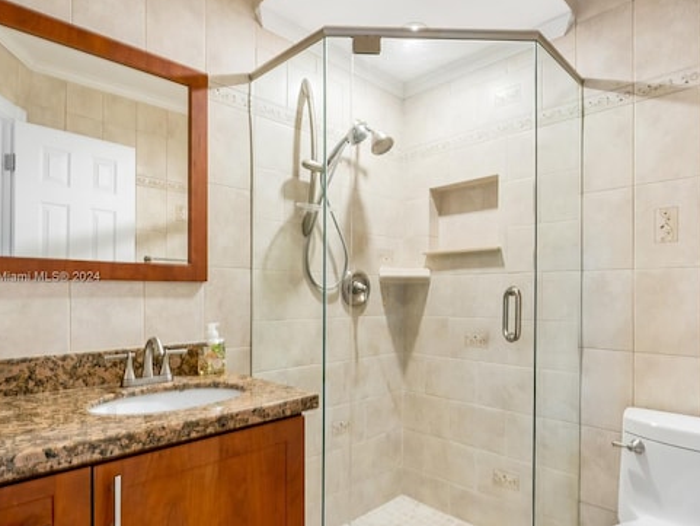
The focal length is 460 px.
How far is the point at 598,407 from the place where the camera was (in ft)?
5.65

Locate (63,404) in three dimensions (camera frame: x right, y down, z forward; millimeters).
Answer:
(-735, 365, 1224)

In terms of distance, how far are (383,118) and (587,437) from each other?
1.50 metres

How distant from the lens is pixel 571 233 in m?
1.77

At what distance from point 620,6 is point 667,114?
0.48 m

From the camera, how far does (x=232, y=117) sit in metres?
1.83

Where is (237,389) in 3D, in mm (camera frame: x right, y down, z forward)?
(-350, 400, 1461)

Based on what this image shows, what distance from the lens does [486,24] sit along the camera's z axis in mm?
1977

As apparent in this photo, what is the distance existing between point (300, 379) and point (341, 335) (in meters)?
0.21

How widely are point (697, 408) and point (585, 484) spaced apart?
52 cm

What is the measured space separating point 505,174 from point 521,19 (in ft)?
2.28

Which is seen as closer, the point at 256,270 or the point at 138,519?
the point at 138,519

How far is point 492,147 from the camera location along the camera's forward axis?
71.0 inches

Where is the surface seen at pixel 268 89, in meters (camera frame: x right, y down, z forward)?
(-0.31, -0.68, 1.85)

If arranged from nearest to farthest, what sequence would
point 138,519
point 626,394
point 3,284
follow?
point 138,519 → point 3,284 → point 626,394

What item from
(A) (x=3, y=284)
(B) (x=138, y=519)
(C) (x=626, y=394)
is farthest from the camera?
(C) (x=626, y=394)

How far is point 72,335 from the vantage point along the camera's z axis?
1424mm

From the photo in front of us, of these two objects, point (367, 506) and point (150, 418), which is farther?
point (367, 506)

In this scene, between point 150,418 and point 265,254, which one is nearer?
point 150,418

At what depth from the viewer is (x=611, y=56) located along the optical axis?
5.74ft

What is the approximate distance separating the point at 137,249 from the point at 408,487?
1.42 metres

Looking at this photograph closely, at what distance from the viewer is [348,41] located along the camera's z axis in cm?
161

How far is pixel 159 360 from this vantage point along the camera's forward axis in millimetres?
1567
